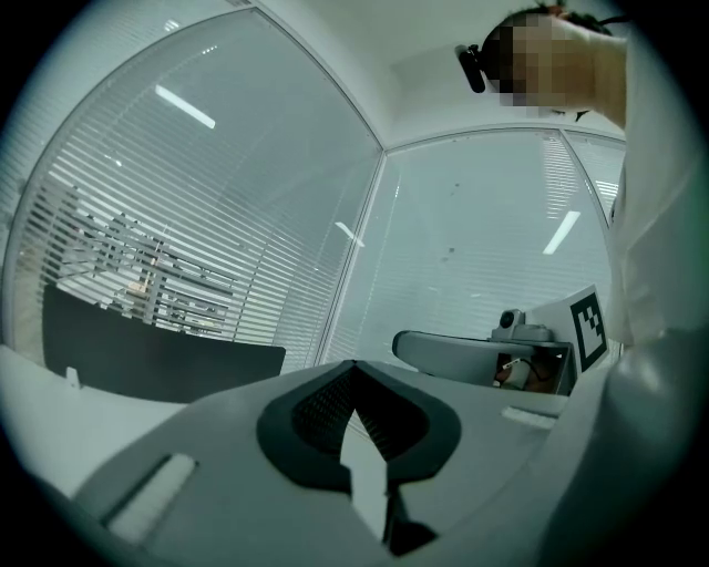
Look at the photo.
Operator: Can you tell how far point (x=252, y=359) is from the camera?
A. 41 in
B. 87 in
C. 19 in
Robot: C. 19 in
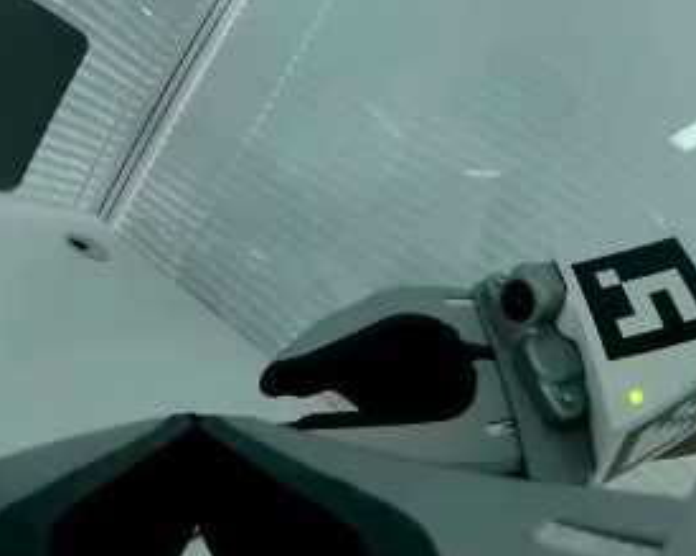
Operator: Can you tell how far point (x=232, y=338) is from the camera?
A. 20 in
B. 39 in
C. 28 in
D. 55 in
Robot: A. 20 in
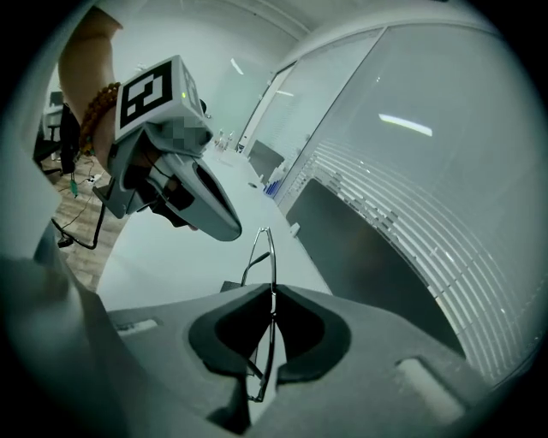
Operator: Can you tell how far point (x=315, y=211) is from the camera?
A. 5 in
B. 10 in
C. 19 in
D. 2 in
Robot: C. 19 in
